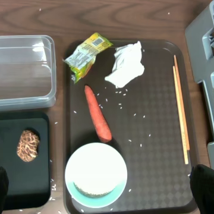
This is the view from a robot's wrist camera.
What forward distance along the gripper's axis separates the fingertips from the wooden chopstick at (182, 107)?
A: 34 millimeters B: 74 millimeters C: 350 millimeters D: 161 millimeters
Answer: C: 350 millimeters
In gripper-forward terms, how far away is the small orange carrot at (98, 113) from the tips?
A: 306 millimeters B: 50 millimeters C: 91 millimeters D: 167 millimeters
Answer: A: 306 millimeters
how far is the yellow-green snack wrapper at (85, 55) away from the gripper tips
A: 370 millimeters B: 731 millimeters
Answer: A: 370 millimeters
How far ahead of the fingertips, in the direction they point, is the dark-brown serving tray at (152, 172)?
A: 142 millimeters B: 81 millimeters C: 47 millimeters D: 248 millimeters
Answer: D: 248 millimeters
